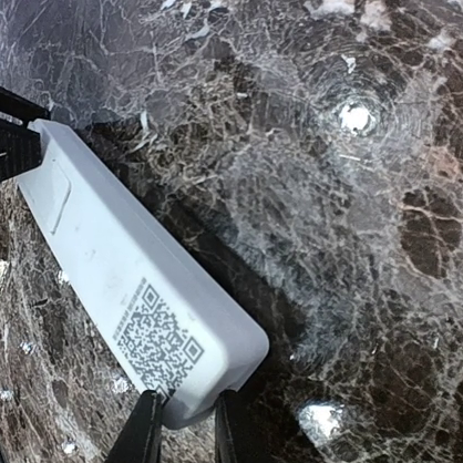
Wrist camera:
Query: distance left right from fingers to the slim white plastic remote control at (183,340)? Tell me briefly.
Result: Something like 2 mm to the left.
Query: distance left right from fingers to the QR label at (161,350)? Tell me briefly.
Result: Something like 8 mm to the left.
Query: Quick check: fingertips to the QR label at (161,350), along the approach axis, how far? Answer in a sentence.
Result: It's 8 mm.
